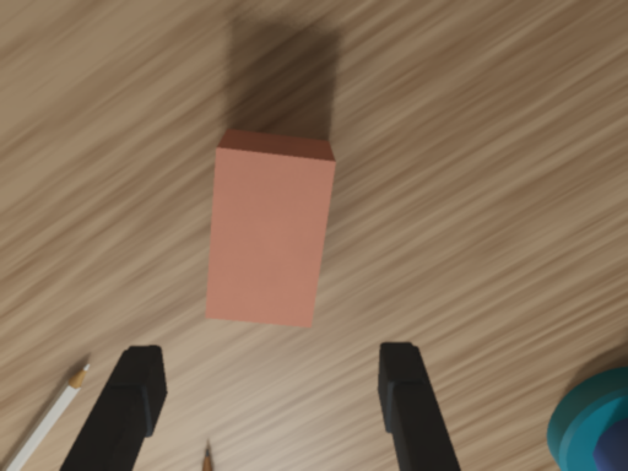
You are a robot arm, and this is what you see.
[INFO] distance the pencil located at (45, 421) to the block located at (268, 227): 0.19 meters.
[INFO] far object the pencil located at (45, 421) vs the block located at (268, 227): The pencil.
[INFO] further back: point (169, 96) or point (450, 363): Point (450, 363).
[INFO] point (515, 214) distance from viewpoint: 0.28 meters.
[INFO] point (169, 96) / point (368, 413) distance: 0.22 meters.
